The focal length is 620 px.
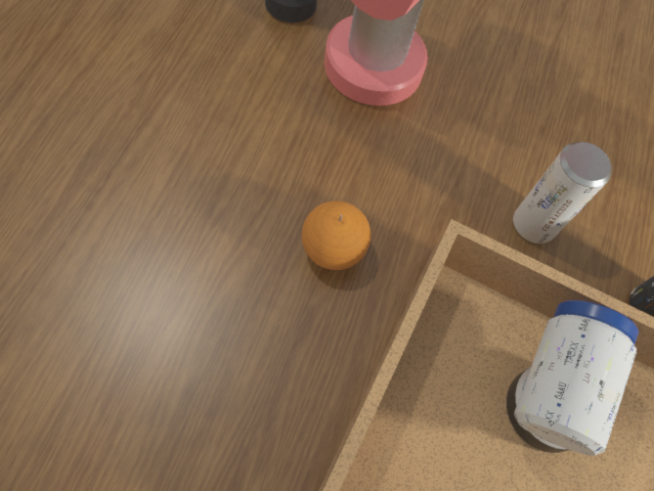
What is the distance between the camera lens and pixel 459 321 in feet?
2.17

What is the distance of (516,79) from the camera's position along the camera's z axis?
2.704 ft

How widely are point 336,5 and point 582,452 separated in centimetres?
62.9

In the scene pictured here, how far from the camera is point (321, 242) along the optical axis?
0.63 m

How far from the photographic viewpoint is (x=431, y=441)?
1.984 feet

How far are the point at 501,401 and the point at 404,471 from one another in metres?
0.12

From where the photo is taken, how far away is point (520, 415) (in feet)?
1.78

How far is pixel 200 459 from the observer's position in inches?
22.82

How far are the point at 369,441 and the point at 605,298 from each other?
10.66 inches

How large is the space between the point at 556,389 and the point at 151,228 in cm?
43.6

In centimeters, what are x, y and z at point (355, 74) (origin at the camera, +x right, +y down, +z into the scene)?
(3.5, -20.6, 75.4)

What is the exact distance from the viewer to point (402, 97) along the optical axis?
77.6 centimetres

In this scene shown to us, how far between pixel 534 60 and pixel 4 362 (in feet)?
2.41

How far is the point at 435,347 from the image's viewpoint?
0.65 meters

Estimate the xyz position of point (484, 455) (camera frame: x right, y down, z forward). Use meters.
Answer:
(0.153, 0.204, 0.604)

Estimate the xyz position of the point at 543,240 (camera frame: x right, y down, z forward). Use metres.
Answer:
(0.245, -0.006, 0.704)

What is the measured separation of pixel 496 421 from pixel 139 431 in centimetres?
34.6

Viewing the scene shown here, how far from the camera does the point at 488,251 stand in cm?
62.7
